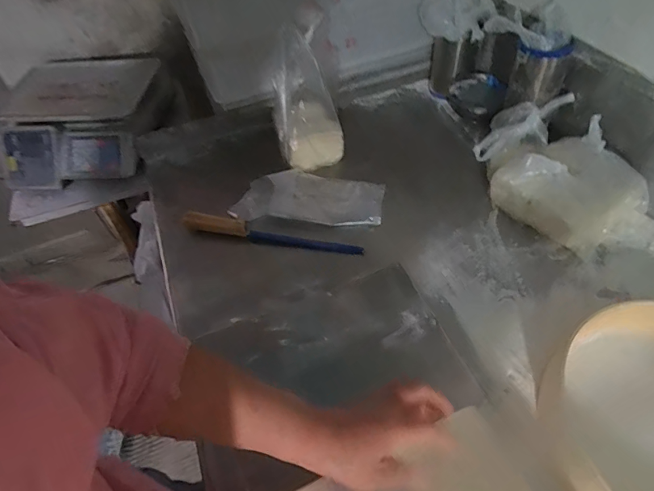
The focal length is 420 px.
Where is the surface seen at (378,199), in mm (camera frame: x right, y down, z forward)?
(95, -84, 768)

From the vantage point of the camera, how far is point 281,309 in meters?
0.630

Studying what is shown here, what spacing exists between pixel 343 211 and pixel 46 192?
645mm

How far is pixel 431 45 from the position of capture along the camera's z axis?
980 mm

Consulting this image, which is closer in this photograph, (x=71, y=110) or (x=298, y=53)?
(x=298, y=53)

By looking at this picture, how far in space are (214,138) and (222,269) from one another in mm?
366

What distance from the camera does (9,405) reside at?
17.9cm

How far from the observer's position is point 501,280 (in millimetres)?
654

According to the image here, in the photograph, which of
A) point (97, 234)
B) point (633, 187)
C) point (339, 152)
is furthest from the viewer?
point (97, 234)

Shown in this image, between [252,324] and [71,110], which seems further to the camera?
[71,110]

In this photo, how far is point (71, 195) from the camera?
877 mm

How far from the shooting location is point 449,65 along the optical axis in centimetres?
96.9

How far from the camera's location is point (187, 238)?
2.472ft

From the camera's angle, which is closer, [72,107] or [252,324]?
[252,324]

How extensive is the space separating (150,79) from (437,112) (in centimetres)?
70.6

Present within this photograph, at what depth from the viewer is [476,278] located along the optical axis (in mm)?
657

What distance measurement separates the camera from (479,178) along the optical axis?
826mm

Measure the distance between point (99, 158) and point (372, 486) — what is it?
2.798 feet

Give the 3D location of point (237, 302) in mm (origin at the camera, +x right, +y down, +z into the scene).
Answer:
(-144, 92, 673)

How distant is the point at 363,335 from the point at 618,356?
1.080 feet

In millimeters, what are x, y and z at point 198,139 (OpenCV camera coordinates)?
(-285, -236, 931)

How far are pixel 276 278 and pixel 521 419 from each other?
39.8 centimetres

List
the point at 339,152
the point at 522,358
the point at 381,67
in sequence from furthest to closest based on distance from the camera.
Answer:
the point at 381,67 → the point at 339,152 → the point at 522,358
